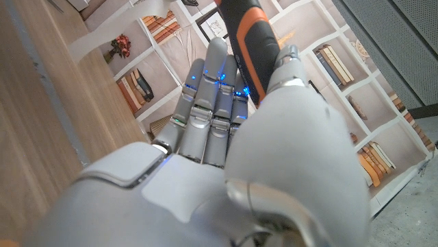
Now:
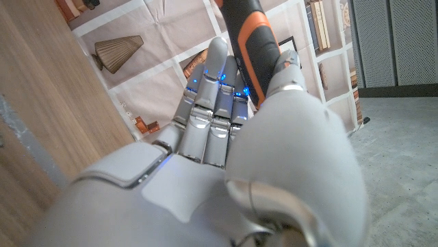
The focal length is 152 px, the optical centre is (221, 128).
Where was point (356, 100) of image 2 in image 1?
[413, 123]
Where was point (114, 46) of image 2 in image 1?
[162, 123]
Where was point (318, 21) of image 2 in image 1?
[332, 62]
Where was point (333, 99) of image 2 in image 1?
[380, 128]
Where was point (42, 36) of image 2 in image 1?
[119, 128]
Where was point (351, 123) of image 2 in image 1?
[418, 152]
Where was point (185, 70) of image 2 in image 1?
hidden
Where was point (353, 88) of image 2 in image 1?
[401, 111]
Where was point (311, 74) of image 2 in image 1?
[341, 107]
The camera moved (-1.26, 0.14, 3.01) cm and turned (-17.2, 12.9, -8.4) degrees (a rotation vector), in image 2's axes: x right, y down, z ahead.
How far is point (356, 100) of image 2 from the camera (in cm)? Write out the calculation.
In image 1: (413, 123)
Lens distortion: small
With the camera's turn undone = (413, 123) rotated by (17.2, -12.9, 8.4) degrees = (348, 103)
Disparity in x = 348 - 356 = -8 px, too small to triangulate
Estimated depth ≈ 67.2 cm
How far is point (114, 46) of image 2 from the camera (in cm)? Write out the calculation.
In image 1: (162, 123)
Lens distortion: small, but non-square pixels can throw off triangulation
Estimated depth ≈ 40.2 cm
